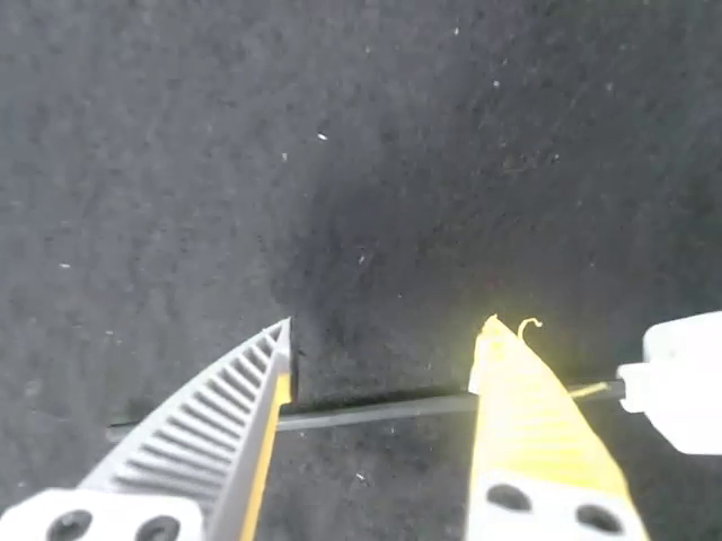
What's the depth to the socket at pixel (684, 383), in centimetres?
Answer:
The camera is 11.8 centimetres from the socket at pixel (684, 383).
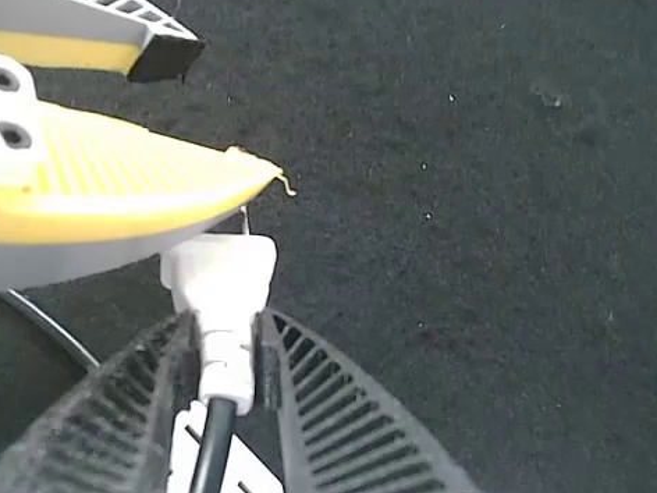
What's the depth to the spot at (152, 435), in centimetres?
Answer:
The camera is 9.1 centimetres from the spot at (152, 435).
